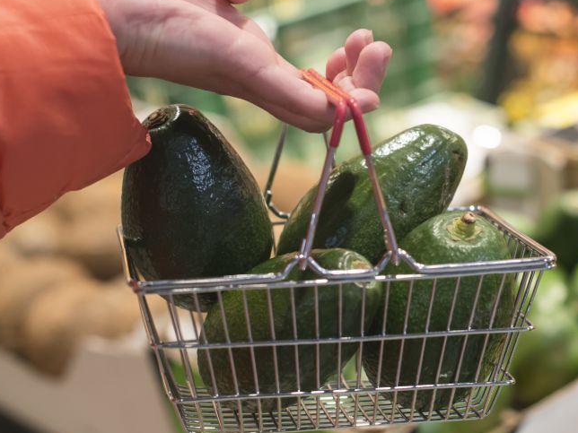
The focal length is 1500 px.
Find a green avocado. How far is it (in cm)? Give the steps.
Location: (192, 204)
Opposite edges: (166, 108), (212, 298)
Apparent span = sqrt((212 - 166)**2 + (298 - 108)**2) = 195 px
Actual span ~ 9.6 cm
Depth = focal length * actual span / apparent span = 1500 * 9.6 / 195 = 73.8 cm
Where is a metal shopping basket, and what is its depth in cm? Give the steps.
Location: (341, 330)
Opposite edges: (156, 352), (528, 304)
Apparent span = sqrt((528 - 156)**2 + (352 - 304)**2) = 375 px
Actual span ~ 18.1 cm
Depth = focal length * actual span / apparent span = 1500 * 18.1 / 375 = 72.4 cm
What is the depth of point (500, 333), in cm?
73.1
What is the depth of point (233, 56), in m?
0.692
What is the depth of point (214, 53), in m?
0.694
